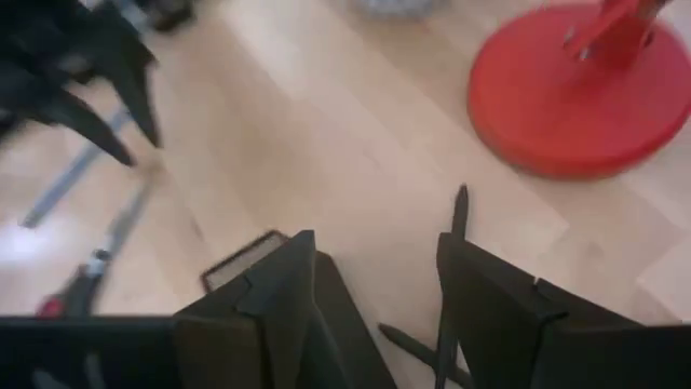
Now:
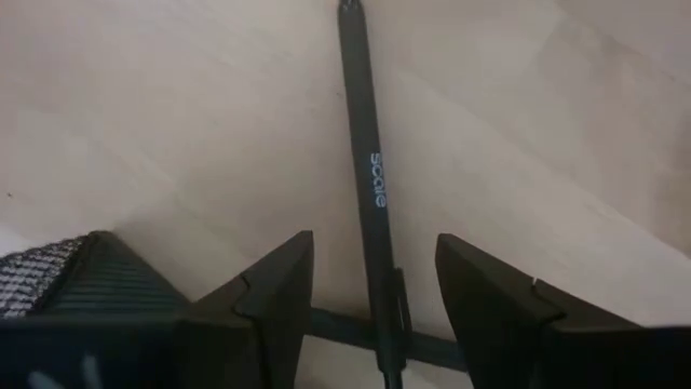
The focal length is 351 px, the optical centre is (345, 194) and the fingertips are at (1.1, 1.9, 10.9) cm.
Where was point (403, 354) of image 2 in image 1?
[448, 372]
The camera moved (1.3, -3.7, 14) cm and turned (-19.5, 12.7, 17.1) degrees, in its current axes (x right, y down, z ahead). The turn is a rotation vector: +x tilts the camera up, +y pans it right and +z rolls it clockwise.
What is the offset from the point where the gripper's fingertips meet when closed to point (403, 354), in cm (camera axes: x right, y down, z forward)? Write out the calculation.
Same point in image 1: (448, 372)
Lens distortion: small
Without the rotation = (448, 372) rotated by (19.5, -12.7, -17.1) degrees = (387, 215)
Disparity in y = 215 - 354 = -139 px
Pixels from centre = 215 - 194 = 21 px
Depth = (focal length × move down - pixels from centre × move ahead) / disparity = (351 × (-3.7) - 21 × 14) / (-139) = (-1298.7 - 294) / (-139) = -1592.7 / (-139) = 11.5 cm
Right of the camera = (x - centre x) × depth / focal length = (403 - 345) × 11.5 / 351 = 1.9 cm
Down from the camera = (y - centre y) × depth / focal length = (354 - 194) × 11.5 / 351 = 5.2 cm
Offset = (right, down, depth) - fingertips = (1.9, 5.2, 11.5) - (1.1, 1.9, 10.9) = (0.8, 3.3, 0.6) cm
Is that point where the fingertips would close? no
